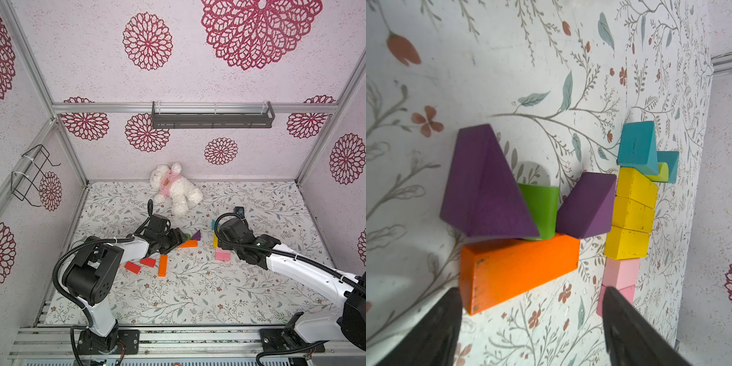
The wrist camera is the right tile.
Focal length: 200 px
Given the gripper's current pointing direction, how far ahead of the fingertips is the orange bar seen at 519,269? 1.1 cm
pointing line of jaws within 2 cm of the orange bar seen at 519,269 yes
